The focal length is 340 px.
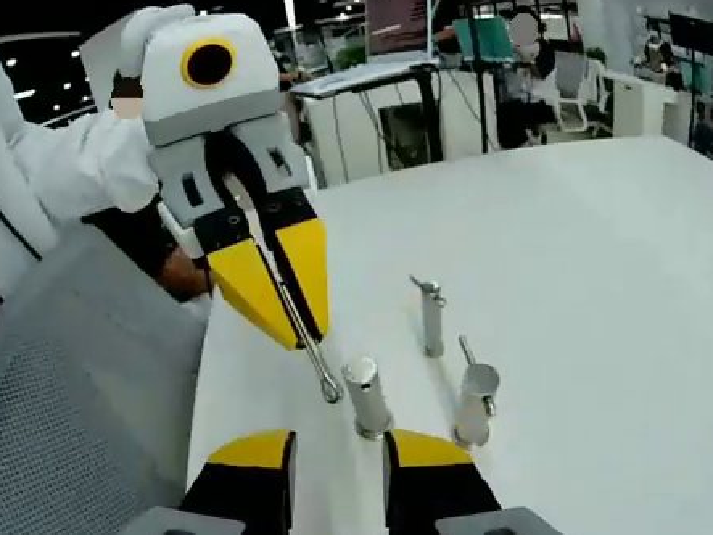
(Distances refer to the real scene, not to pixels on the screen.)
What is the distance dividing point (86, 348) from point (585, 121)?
105.59 inches

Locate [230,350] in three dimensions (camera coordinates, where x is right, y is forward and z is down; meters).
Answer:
(-0.116, 0.296, 0.077)

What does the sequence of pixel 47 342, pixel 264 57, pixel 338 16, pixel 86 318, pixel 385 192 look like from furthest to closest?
pixel 338 16, pixel 385 192, pixel 86 318, pixel 47 342, pixel 264 57

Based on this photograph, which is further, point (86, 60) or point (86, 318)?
point (86, 60)

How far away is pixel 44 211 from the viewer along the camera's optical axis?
23.5 cm

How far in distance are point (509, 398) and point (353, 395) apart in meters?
0.11

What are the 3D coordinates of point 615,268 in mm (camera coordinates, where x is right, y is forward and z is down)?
(275, 285, -3)

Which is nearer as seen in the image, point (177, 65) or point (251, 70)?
point (177, 65)

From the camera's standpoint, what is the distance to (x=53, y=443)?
0.14 meters

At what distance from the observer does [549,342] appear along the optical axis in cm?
23.8

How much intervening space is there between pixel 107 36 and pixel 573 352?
502.0cm

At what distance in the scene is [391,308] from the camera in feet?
1.00

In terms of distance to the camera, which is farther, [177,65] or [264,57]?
[264,57]

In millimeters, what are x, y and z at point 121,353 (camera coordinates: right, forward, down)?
(-198, 234, 72)

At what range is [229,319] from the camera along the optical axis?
0.33 m

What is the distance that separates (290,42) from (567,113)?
3.99 m

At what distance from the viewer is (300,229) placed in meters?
0.14

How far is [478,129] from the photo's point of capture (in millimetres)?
1882

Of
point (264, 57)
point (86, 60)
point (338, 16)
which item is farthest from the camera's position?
point (338, 16)

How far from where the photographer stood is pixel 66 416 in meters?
0.16

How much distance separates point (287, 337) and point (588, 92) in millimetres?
3113

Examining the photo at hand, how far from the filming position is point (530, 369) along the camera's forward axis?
0.22 m

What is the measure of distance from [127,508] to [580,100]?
109.18 inches
